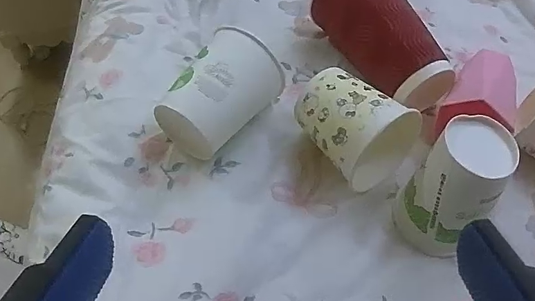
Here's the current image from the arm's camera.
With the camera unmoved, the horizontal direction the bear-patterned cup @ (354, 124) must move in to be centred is left.
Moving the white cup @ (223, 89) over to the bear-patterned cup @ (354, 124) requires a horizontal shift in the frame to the right.
